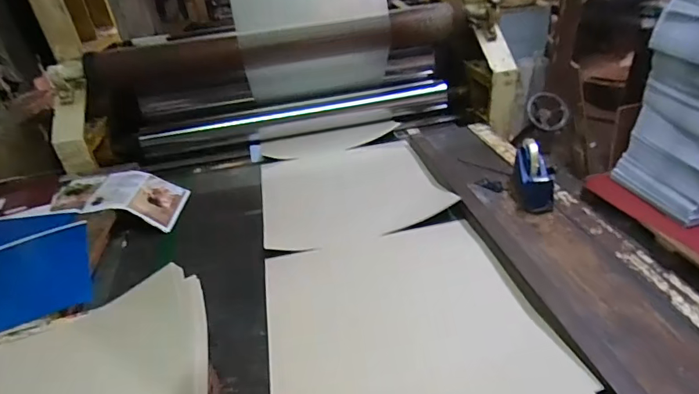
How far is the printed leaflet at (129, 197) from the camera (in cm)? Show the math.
Endpoints: (63, 186), (183, 208)
Actual size ≈ 30.8 cm
Size in the image = sqrt((183 - 63)^2 + (208 - 186)^2) = 122 px
Focal length ≈ 430 px
Distance from the camera = focal length * actual size / size in the image = 430 * 30.8 / 122 = 108.6 cm
